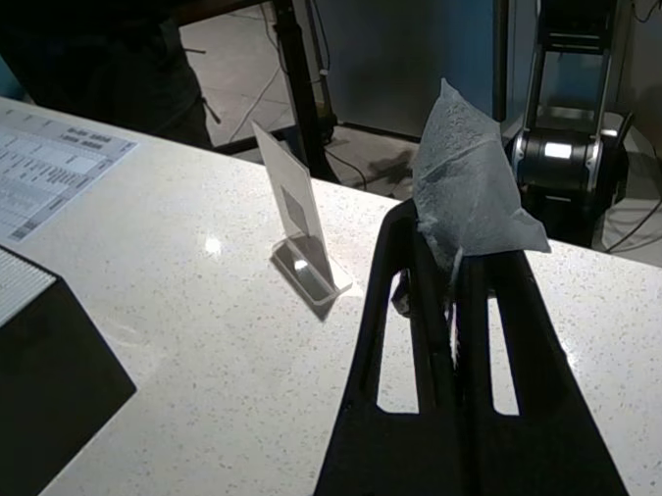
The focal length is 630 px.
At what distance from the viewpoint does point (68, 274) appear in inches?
28.84

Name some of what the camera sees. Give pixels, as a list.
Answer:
- pale greyish tea bag [472, 181]

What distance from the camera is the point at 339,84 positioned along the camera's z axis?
214.5 centimetres

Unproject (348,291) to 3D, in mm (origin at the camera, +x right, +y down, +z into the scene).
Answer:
(19, 43, 644)

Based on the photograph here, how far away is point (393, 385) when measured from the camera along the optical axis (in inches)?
21.56

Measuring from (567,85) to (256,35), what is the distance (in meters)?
1.908

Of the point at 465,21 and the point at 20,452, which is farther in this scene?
the point at 465,21

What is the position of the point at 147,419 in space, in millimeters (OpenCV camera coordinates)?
(-161, 151, 580)

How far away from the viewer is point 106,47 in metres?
1.079

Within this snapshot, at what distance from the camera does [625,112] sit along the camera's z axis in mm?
1615

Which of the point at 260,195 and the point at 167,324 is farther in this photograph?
the point at 260,195

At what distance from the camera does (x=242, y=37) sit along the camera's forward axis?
9.574 feet

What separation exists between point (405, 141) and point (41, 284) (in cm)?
182.5

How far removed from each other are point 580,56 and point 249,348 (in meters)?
0.993

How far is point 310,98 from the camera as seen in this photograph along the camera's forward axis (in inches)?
68.21

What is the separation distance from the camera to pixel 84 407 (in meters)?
0.557

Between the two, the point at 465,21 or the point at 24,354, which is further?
the point at 465,21

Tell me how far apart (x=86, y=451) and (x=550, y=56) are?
3.657 ft
